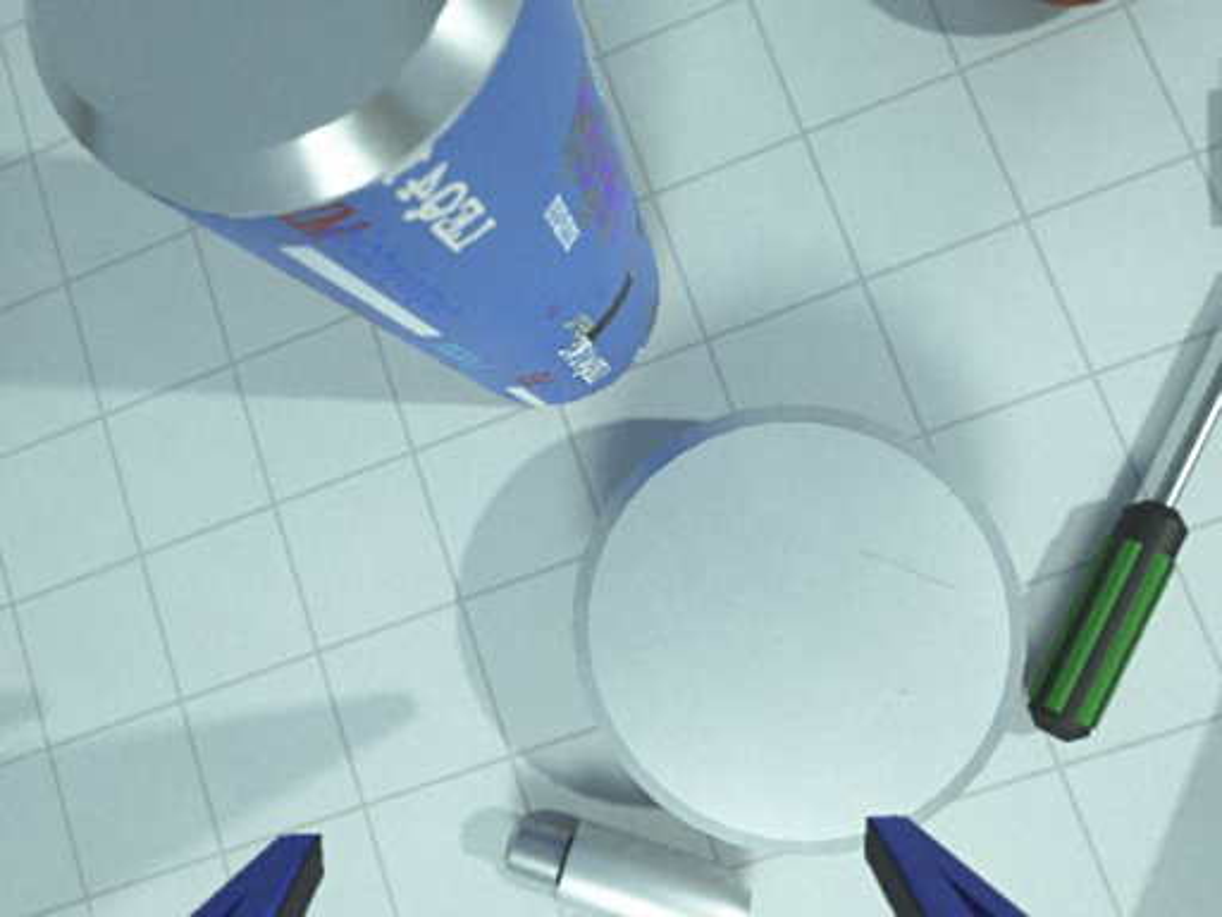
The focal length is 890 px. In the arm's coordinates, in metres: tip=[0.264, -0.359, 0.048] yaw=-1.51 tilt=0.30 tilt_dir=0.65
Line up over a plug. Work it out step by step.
Plug: at (624, 872)
Going straight down, the gripper lands at: (647, 738)
Offset right in the image ≈ -0.008 m
Offset up in the image ≈ -0.031 m
Image right, in the arm's axes = (cos(yaw), sin(yaw)) = (cos(-1.51), sin(-1.51)) = (0.061, -0.998)
Image up, in the arm's axes = (-sin(yaw), cos(yaw)) = (0.998, 0.061)
Move = offset right * image right + offset up * image up = -0.008 * (0.061, -0.998) + (-0.031) * (0.998, 0.061) = (-0.031, 0.006) m
Goal = tip + move = (0.264, -0.359) + (-0.031, 0.006) = (0.233, -0.353) m
Distance to move = sqrt((-0.031)^2 + 0.006^2) = 0.032 m
Lined up already (within 0.02 m)? 0.032 >= 0.02, so no
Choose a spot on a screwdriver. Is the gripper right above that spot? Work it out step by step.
Screwdriver: at (1118, 595)
Going straight down, the gripper lands at: (647, 738)
Offset right in the image ≈ 0.093 m
Offset up in the image ≈ 0.024 m
Image right, in the arm's axes = (cos(yaw), sin(yaw)) = (cos(-1.51), sin(-1.51)) = (0.061, -0.998)
Image up, in the arm's axes = (-sin(yaw), cos(yaw)) = (0.998, 0.061)
Move = offset right * image right + offset up * image up = 0.093 * (0.061, -0.998) + 0.024 * (0.998, 0.061) = (0.030, -0.091) m
Goal = tip + move = (0.264, -0.359) + (0.030, -0.091) = (0.294, -0.450) m
Distance to move = sqrt(0.030^2 + (-0.091)^2) = 0.096 m
Lined up (within 0.02 m)? 0.096 >= 0.02, so no
